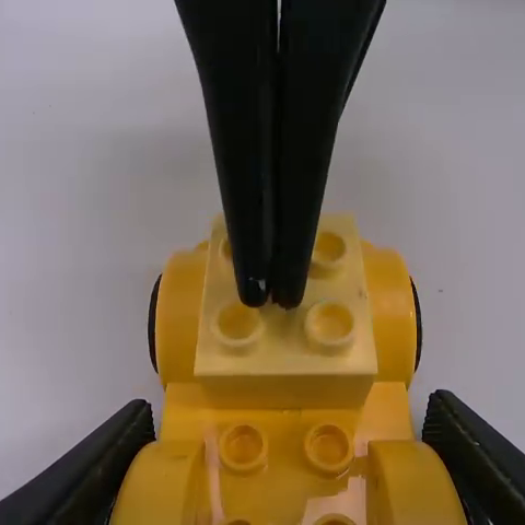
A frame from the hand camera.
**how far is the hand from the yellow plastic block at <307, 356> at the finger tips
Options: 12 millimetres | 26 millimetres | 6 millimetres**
26 millimetres

